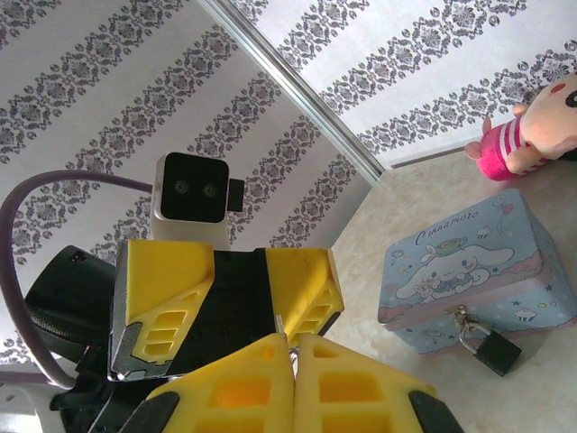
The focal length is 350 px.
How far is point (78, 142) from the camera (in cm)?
66.2
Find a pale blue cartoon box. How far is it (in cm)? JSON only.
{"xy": [488, 259], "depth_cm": 33.7}
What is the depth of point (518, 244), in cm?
32.2
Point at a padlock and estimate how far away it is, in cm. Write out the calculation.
Position in the image: (496, 352)
Opposite edges: (478, 358), (496, 332)
Apparent span = √((496 - 478)² + (358 - 332)²) = 32 px
True span ≈ 3.0 cm
Distance = focal length · true span / apparent span = 350 · 3.0 / 32 = 32.8 cm
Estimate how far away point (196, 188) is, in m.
0.22
